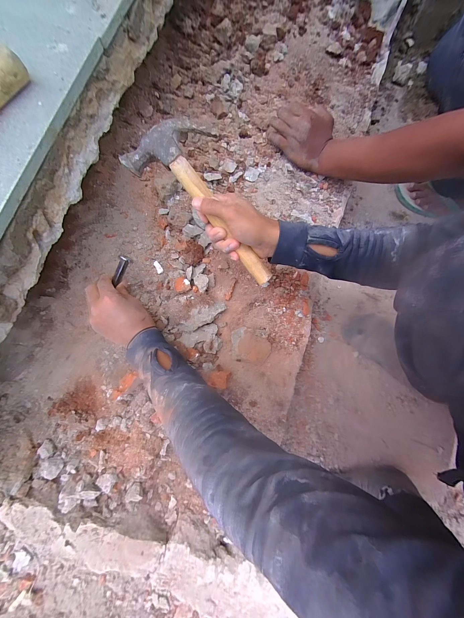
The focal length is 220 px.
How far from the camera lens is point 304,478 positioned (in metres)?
0.159

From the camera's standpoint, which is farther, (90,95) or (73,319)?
(73,319)

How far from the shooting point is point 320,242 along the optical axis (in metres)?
0.292

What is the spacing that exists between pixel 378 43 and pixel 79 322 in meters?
0.953

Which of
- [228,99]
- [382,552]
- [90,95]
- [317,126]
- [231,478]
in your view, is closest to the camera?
[382,552]

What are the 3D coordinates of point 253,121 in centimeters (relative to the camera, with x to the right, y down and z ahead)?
(4.9, -43.5, 50.5)

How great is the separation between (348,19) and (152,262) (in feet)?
2.726

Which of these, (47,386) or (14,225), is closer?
(14,225)

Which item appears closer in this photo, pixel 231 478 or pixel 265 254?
pixel 231 478

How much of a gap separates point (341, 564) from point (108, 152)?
2.079ft

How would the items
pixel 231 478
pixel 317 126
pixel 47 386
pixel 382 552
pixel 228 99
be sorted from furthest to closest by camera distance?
pixel 228 99 → pixel 317 126 → pixel 47 386 → pixel 231 478 → pixel 382 552

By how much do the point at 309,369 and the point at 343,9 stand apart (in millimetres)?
938

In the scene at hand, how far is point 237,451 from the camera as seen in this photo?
0.187m

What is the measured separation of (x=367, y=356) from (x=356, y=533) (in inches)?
16.93

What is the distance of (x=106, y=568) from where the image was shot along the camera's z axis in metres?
0.301

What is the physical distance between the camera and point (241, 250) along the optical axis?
1.014 feet

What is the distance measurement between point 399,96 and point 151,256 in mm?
827

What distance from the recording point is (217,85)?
0.506m

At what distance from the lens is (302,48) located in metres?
0.532

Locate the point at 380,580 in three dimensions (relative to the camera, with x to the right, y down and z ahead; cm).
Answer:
(6.9, 12.7, 10.2)

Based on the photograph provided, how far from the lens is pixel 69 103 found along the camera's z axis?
0.274 meters

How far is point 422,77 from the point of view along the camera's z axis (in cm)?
61.4

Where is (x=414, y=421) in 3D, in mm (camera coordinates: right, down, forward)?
(387, 240, 461)
